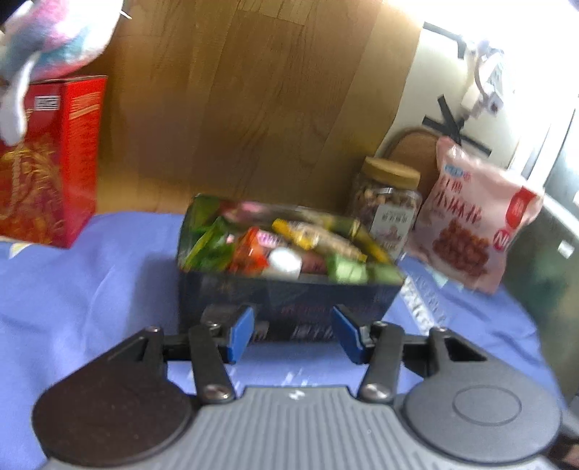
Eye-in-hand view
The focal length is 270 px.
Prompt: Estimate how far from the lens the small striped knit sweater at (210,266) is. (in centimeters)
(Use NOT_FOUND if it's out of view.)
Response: NOT_FOUND

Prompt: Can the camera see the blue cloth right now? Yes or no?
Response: yes

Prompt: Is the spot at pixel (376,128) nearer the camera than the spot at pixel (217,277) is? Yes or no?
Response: no

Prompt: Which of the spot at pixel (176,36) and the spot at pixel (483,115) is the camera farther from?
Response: Comparing the spot at pixel (483,115) and the spot at pixel (176,36), the more distant object is the spot at pixel (483,115).

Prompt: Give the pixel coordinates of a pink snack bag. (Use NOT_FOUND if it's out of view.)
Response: (477,217)

